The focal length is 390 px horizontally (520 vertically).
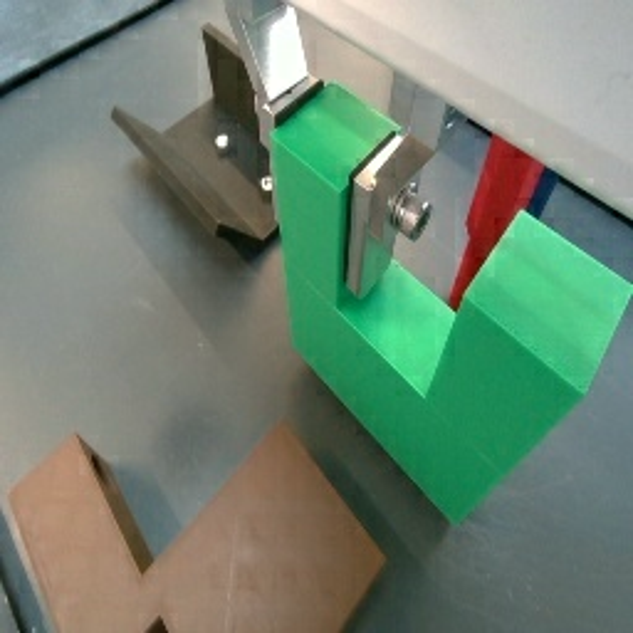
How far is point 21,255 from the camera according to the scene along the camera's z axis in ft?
0.837

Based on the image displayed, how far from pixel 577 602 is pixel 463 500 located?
6.5 cm

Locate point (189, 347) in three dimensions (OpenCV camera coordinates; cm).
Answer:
(-6.9, 1.3, 22.1)

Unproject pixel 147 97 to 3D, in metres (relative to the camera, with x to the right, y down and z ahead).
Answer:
(-0.139, -0.140, 0.327)

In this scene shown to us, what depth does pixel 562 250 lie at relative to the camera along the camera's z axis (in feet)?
0.330

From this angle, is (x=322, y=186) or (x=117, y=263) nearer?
(x=322, y=186)

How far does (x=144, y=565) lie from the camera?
0.156 m

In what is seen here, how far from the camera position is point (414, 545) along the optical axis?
0.173 metres

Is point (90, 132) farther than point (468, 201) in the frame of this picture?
Yes

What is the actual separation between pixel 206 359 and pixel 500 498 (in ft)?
0.523

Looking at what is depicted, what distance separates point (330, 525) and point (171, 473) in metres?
0.087

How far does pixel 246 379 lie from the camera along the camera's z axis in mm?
211

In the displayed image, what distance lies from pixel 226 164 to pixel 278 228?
59mm

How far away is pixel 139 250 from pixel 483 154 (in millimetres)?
249

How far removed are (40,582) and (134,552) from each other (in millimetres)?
33

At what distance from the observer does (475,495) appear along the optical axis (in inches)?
5.54

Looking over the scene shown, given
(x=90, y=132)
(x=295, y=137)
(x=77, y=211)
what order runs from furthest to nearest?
1. (x=90, y=132)
2. (x=77, y=211)
3. (x=295, y=137)

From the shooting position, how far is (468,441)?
0.126 m

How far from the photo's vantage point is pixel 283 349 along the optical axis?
21.8 cm

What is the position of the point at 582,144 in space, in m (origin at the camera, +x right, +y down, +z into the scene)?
(0.044, -0.021, 0.061)

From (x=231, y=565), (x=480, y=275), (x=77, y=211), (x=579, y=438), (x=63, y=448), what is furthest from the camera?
(x=77, y=211)

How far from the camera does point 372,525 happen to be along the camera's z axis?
177 millimetres

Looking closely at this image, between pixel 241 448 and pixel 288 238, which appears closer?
pixel 288 238
